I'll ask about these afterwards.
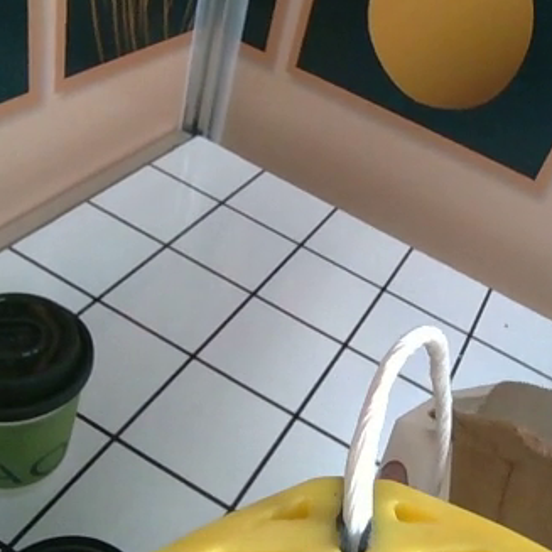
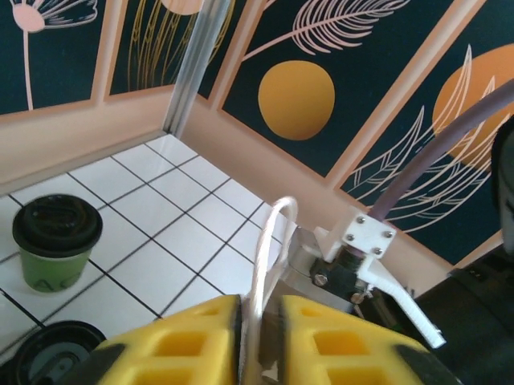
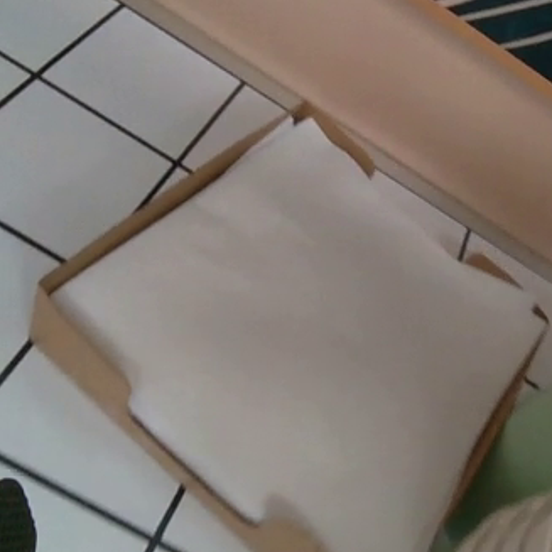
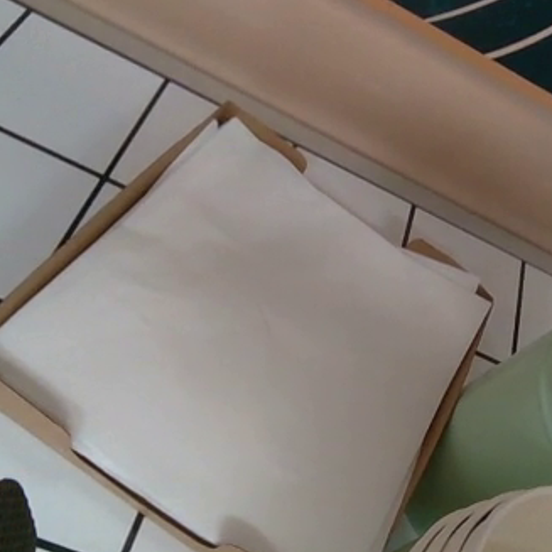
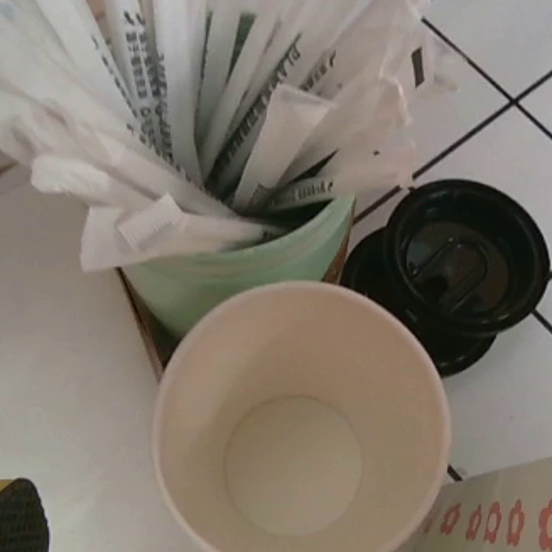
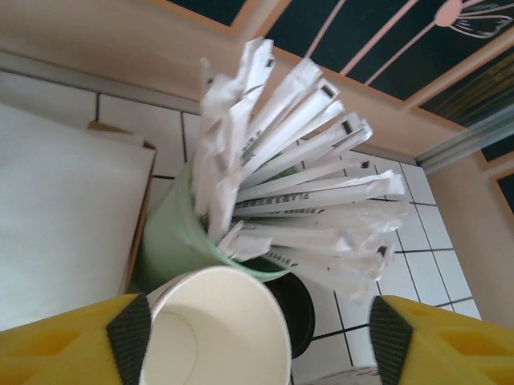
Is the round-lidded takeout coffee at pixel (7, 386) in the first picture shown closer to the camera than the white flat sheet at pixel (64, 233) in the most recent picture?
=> No.
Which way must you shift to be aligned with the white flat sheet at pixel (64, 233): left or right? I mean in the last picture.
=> Left.
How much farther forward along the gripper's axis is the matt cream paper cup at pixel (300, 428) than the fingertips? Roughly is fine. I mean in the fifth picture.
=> Approx. 7 inches.
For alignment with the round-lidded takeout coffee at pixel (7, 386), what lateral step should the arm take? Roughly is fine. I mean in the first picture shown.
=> Left 7 inches.
